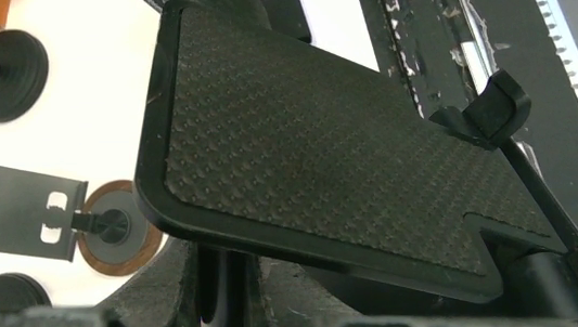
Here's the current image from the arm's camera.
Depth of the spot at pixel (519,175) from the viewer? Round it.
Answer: Roughly 0.12 m from the viewpoint.
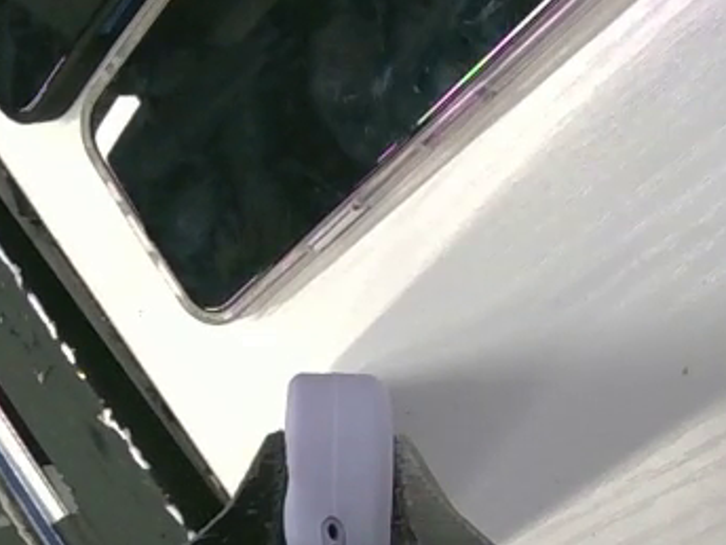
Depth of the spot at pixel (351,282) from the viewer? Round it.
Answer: Roughly 0.23 m from the viewpoint.
